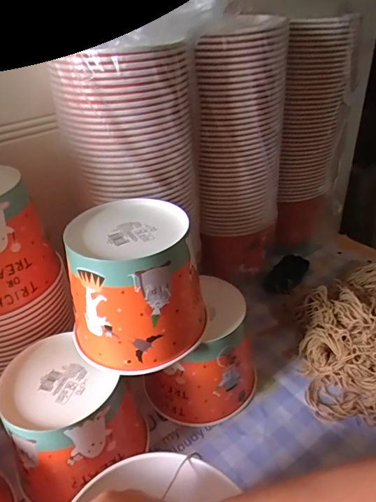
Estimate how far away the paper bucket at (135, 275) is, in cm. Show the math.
Endpoints: (134, 198), (134, 374)
True size: about 19.6 cm
Size in pixels = 374 - 198 = 176 px
Focal length: about 400 px
Distance from the camera = focal length * true size / size in pixels = 400 * 19.6 / 176 = 44.5 cm
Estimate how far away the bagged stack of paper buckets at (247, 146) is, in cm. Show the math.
Endpoints: (234, 14), (234, 277)
True size: about 39.9 cm
Size in pixels = 277 - 14 = 263 px
Distance from the camera = focal length * true size / size in pixels = 400 * 39.9 / 263 = 60.7 cm
